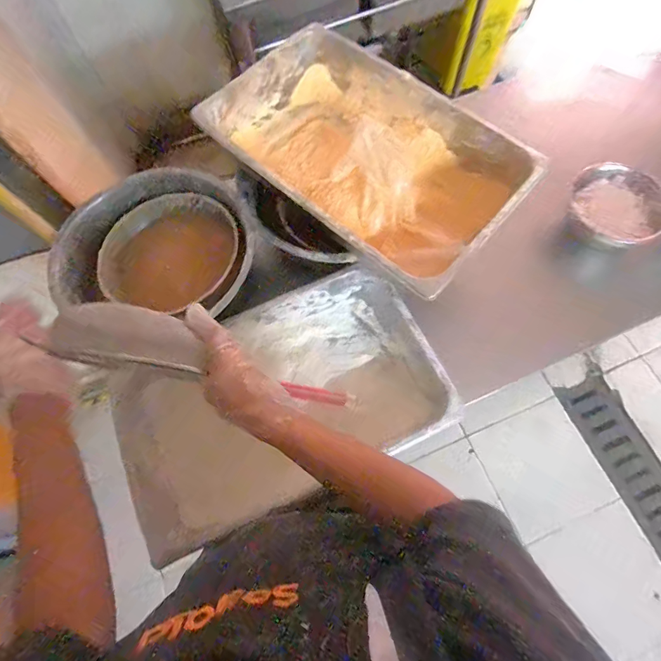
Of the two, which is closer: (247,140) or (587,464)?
(247,140)

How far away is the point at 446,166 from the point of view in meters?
0.722

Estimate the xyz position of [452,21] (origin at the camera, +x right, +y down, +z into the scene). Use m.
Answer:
(0.555, -1.402, 1.726)

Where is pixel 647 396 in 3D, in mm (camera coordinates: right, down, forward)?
(1260, 261, 1508)

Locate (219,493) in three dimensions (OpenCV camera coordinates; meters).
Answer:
(-0.193, 0.283, 0.662)

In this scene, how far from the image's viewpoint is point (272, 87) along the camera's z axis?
0.753 meters

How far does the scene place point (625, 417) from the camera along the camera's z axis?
145.4 centimetres

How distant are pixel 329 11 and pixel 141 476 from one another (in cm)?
154.1

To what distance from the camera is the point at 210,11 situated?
1.517m

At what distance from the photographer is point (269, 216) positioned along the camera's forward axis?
0.694 meters

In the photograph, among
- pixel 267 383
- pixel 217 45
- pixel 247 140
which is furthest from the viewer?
pixel 217 45

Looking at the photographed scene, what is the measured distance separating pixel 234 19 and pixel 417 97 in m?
0.874

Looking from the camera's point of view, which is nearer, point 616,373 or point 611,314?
point 611,314

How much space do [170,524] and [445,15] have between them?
2202 mm

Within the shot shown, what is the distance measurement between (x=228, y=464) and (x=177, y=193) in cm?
56.2

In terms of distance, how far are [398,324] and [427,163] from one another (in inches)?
12.27

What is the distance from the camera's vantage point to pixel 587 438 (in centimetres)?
155.6

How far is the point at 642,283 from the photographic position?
87.2 cm

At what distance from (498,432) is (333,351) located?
106.5 cm

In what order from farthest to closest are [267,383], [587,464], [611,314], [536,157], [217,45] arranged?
1. [217,45]
2. [587,464]
3. [611,314]
4. [536,157]
5. [267,383]

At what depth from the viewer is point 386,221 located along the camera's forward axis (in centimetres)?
65.8

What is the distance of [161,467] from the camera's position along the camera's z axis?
644 millimetres

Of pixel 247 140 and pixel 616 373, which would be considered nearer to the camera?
pixel 247 140
